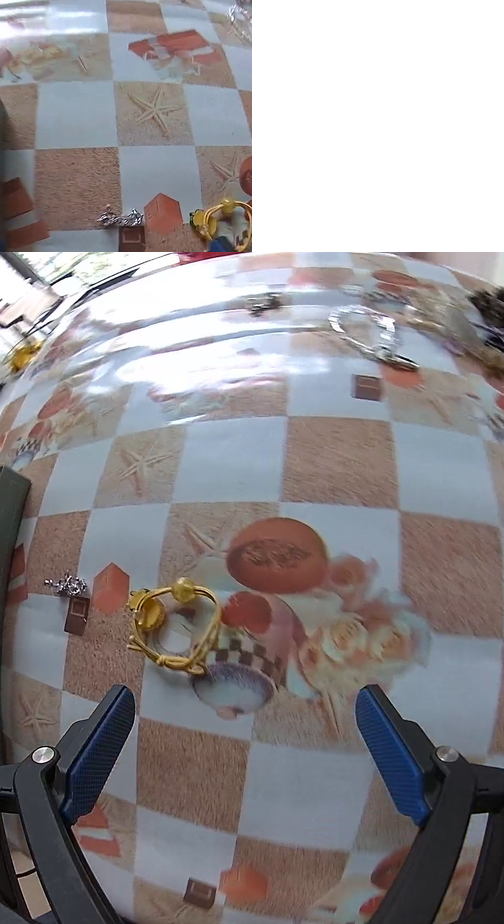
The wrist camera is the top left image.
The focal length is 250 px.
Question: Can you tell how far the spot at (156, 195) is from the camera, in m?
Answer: around 0.189 meters

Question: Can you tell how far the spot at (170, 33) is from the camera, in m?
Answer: around 0.270 meters

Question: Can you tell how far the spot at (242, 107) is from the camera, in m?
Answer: around 0.241 meters

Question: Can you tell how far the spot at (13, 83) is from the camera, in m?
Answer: around 0.214 meters

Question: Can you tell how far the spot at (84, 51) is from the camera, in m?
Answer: around 0.239 meters

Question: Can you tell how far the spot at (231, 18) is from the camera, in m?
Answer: around 0.308 meters

